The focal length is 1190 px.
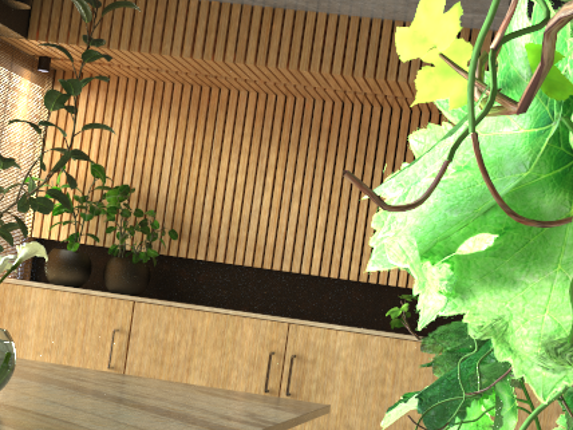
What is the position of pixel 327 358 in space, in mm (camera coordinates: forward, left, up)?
(8952, -310, -1086)

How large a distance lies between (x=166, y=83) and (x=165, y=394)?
5.34 meters

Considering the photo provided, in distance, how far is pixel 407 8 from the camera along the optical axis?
8197 millimetres

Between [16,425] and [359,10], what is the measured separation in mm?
5533

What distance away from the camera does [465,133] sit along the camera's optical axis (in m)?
0.21

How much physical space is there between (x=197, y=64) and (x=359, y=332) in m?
2.35

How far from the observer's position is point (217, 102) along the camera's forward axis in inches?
393

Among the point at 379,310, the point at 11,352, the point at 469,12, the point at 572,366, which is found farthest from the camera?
the point at 379,310

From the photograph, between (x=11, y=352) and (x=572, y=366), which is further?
(x=11, y=352)

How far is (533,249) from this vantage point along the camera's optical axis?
29cm

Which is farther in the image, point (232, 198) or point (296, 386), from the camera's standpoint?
point (232, 198)

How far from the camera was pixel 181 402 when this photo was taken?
15.8 ft

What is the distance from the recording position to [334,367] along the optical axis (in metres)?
8.93

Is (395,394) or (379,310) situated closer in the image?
(395,394)

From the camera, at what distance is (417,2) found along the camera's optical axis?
799 centimetres

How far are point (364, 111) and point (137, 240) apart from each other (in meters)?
2.14

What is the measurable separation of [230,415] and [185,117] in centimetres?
572

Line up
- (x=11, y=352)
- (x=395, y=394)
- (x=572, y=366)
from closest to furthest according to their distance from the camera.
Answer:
(x=572, y=366)
(x=11, y=352)
(x=395, y=394)

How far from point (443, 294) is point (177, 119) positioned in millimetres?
9806

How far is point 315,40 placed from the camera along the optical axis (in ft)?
28.4

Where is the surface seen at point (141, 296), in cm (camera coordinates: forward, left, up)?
(981, 119, -67)

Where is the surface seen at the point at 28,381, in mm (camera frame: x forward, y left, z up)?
(4864, 1043, -676)

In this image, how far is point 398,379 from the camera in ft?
29.0
